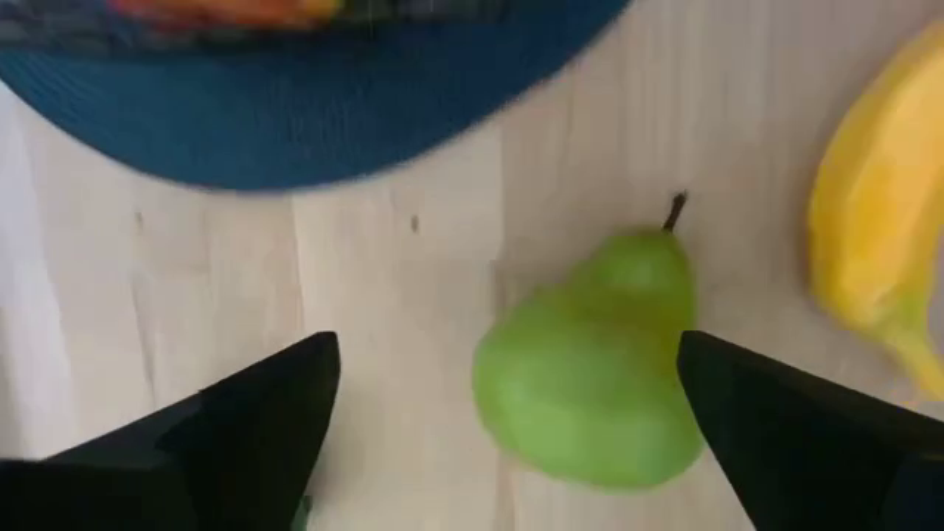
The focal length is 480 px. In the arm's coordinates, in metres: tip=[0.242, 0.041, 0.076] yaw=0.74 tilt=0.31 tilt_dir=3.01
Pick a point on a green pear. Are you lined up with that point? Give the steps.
Green pear: pixel (581, 403)
Where the gripper would land: (531, 324)
Error right in the picture ≈ 0.014 m
Error up in the picture ≈ -0.018 m
Picture right, in the arm's axes = (cos(yaw), sin(yaw)) = (cos(0.74), sin(0.74)) = (0.738, 0.674)
Picture up, in the arm's axes = (-sin(yaw), cos(yaw)) = (-0.674, 0.738)
Move = error right · picture right + error up · picture up = 0.014 · (0.738, 0.674) + (-0.018) · (-0.674, 0.738) = (0.022, -0.004) m
Goal = tip + move = (0.242, 0.041) + (0.022, -0.004) = (0.264, 0.037) m
Distance to move = √(0.022² + (-0.004)²) = 0.022 m
Lined up (within 0.02 m)? 0.022 ≥ 0.02, so no
